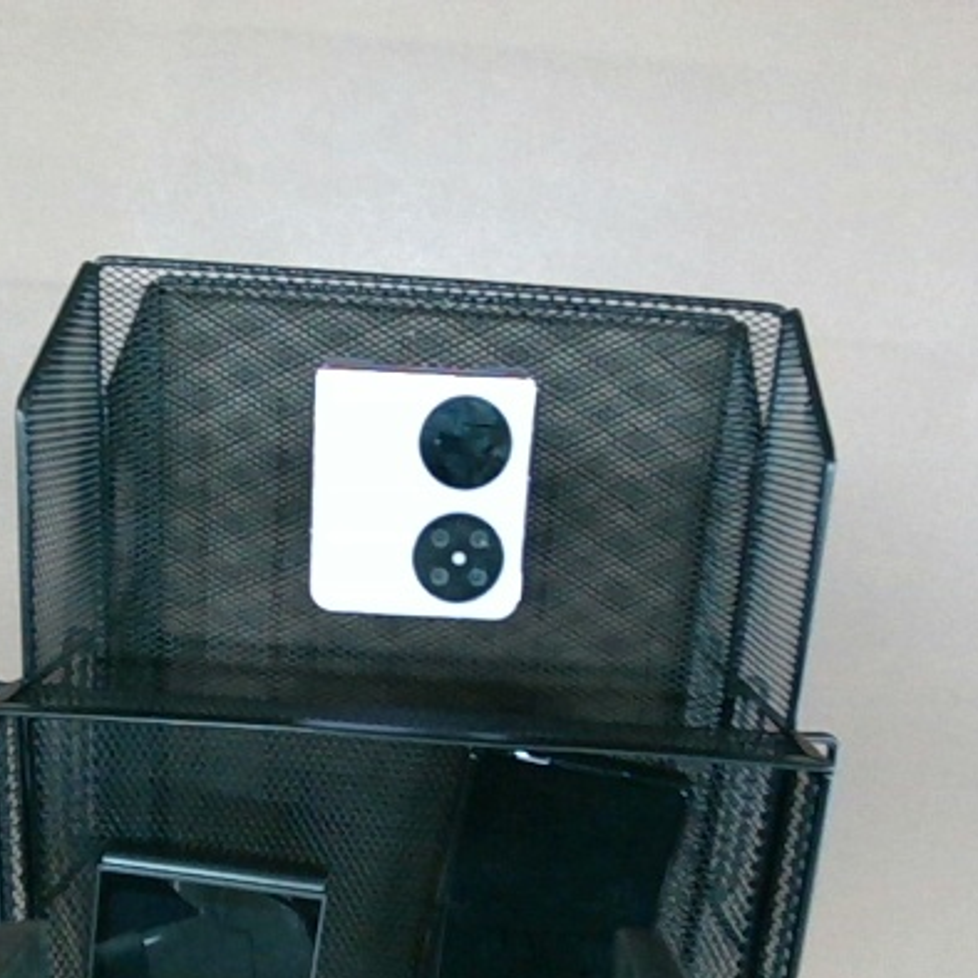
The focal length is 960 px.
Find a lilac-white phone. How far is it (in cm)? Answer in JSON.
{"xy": [425, 492], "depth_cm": 33.1}
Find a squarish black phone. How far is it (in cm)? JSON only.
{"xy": [207, 976], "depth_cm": 30.7}
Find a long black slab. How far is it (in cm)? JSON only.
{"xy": [559, 932], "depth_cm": 32.7}
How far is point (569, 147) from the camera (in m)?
0.384
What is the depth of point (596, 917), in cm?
32.5
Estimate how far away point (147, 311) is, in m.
0.395
